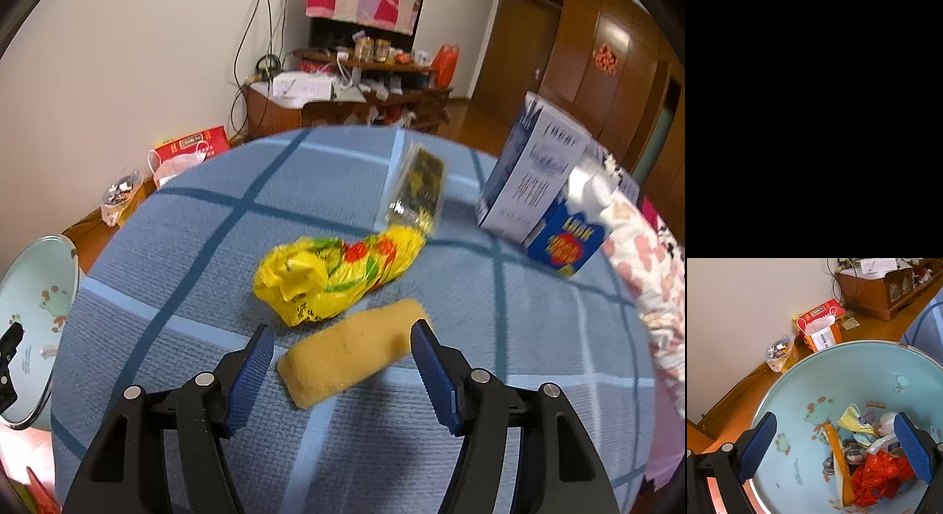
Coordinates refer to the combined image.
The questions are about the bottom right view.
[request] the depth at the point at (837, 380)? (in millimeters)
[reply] Maybe 240mm.
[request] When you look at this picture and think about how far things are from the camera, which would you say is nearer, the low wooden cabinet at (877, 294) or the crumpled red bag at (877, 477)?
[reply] The crumpled red bag is the nearer one.
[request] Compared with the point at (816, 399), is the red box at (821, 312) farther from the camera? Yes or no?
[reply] Yes
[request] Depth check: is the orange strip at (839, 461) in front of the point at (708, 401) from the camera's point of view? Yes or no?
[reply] Yes
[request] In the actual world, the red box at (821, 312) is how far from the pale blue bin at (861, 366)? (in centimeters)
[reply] roughly 96.4cm
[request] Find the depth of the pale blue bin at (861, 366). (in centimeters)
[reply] Roughly 21.5cm from the viewpoint.
